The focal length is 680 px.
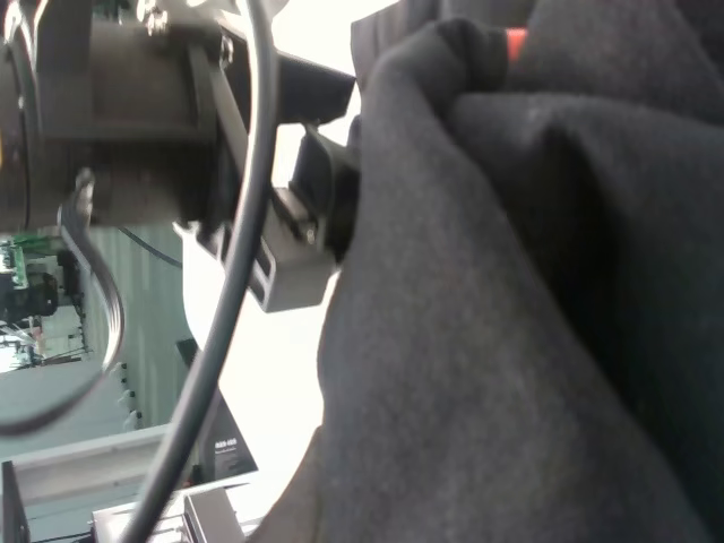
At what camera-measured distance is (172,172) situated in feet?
0.682

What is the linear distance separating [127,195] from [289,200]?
1.89 inches

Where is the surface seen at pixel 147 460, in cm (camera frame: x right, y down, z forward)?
(-42.6, 36.9, 138.1)

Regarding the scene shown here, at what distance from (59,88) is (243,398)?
1.327 feet

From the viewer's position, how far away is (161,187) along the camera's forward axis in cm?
20.9

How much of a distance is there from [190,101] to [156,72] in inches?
0.49

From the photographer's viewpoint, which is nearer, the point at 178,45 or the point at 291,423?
the point at 178,45

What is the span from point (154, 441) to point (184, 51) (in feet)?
4.266

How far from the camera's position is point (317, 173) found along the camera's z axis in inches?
8.31

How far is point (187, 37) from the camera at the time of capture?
0.211 meters

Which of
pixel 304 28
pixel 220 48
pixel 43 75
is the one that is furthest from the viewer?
pixel 304 28

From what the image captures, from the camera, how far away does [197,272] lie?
0.636 m

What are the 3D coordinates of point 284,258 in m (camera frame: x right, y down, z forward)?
(-0.021, -0.005, 0.189)

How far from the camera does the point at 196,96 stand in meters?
0.205

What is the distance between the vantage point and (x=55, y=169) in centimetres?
19.0

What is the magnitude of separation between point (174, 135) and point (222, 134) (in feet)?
0.046

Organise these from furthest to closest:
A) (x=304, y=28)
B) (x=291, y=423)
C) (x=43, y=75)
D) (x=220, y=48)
(x=291, y=423) → (x=304, y=28) → (x=220, y=48) → (x=43, y=75)

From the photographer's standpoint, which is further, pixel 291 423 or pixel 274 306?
pixel 291 423

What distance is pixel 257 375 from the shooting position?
0.515m

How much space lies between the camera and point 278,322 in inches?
18.11

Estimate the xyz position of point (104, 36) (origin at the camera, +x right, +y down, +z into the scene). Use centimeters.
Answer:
(-7.4, -7.0, 20.1)
